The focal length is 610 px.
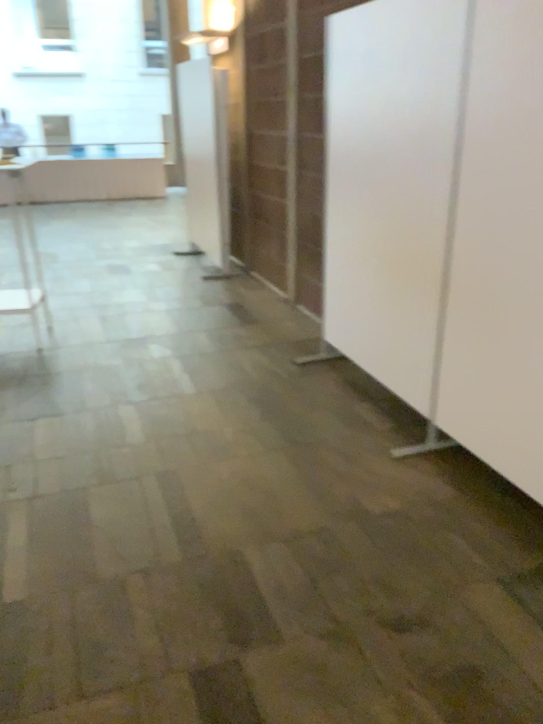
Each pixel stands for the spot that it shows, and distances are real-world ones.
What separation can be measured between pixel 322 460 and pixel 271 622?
98 cm

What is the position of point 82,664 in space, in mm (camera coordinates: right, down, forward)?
(-550, 879, 1758)

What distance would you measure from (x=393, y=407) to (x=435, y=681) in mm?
1662

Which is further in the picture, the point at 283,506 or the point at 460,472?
the point at 460,472

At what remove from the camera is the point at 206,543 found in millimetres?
2250

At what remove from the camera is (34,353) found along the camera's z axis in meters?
4.03

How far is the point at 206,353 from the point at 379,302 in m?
1.36

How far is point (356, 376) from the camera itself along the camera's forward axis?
3.60 meters

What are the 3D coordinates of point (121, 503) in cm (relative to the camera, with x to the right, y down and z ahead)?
(-62, 59, 249)

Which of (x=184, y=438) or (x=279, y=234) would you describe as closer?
(x=184, y=438)

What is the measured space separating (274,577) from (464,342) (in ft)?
3.94

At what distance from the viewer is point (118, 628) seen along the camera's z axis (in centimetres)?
188

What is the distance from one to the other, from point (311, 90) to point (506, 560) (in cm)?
335

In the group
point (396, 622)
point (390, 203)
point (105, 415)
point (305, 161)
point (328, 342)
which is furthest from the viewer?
point (305, 161)

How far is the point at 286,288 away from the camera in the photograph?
497cm

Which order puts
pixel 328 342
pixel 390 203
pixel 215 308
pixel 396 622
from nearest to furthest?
1. pixel 396 622
2. pixel 390 203
3. pixel 328 342
4. pixel 215 308

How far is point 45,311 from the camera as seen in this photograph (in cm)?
470

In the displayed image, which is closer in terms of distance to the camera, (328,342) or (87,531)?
(87,531)

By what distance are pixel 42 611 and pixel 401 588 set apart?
1169 mm

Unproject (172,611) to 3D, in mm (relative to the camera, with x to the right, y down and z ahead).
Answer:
(-320, 801, 1946)

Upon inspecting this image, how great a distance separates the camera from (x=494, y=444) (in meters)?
2.39

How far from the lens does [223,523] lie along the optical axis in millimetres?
2361

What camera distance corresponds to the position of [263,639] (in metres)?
1.84
